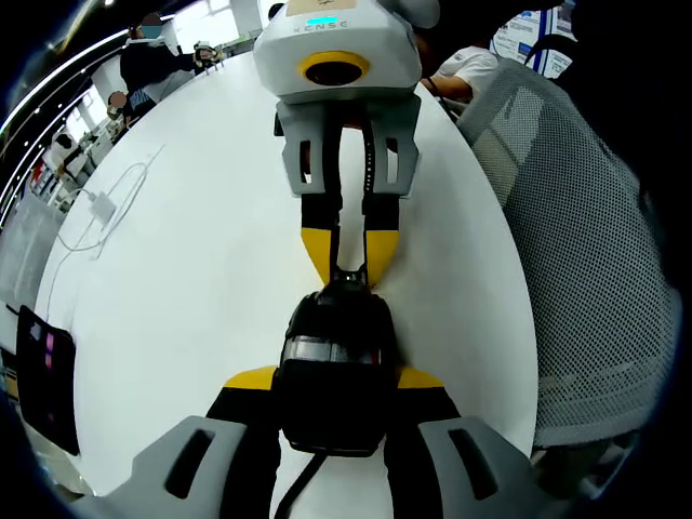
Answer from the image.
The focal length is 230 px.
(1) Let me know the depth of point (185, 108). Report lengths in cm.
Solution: approximately 47.0 cm
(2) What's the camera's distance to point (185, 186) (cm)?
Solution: approximately 25.6 cm
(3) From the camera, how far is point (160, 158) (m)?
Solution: approximately 0.321 m
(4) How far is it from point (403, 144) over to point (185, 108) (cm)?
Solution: approximately 75.6 cm
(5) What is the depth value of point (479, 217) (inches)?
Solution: approximately 7.8 in
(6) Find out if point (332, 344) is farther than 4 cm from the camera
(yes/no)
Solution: yes
